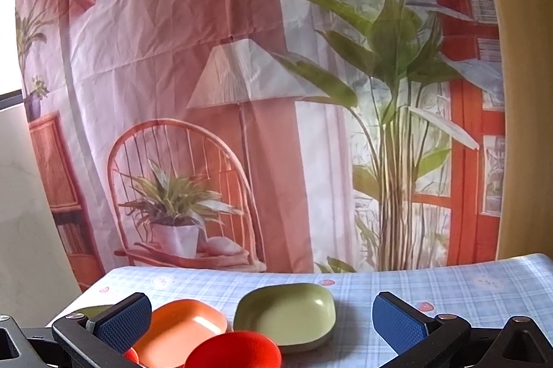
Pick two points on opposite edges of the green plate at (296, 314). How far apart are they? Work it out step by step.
Physical span ~ 14.9 cm
Edges: (233, 324), (335, 313)
Apparent span = sqrt((335 - 233)**2 + (324 - 313)**2) = 103 px
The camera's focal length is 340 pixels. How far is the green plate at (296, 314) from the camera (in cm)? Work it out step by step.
Depth = focal length * physical span / apparent span = 340 * 14.9 / 103 = 49.2 cm
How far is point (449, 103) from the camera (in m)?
0.507
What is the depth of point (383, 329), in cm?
12.1
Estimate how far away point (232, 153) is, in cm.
68.6
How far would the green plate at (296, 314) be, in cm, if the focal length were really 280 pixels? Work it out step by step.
Depth = focal length * physical span / apparent span = 280 * 14.9 / 103 = 40.5 cm
